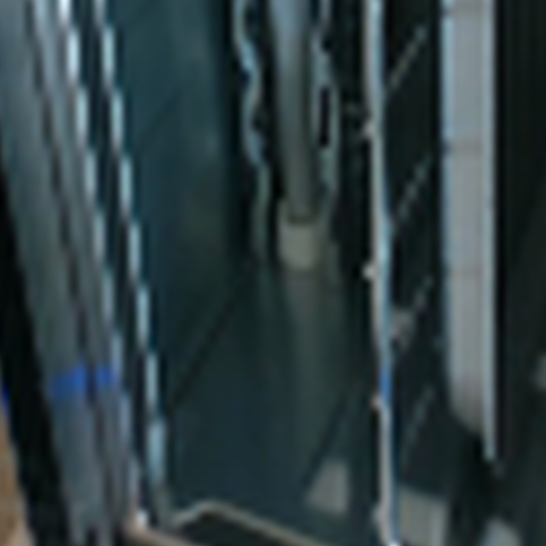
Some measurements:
[request] Let me know the depth of the spot at column 82, row 169.
[reply] 24.0 centimetres
[request] How far from the camera would you say the spot at column 524, row 429 is?
[reply] 28.2 centimetres
[request] In this photo, does the spot at column 47, row 351 lie less than 50 centimetres from the point the shot was taken from? Write 1 for yes and 0 for no.
[reply] 1
[request] If you measured straight from the spot at column 524, row 429 to the spot at column 125, row 255 with a ruler, what would you get?
[reply] 10.9 centimetres
[request] Is the spot at column 221, row 255 set back farther from the camera than the spot at column 125, row 307? Write 1 for yes and 0 for no.
[reply] 1
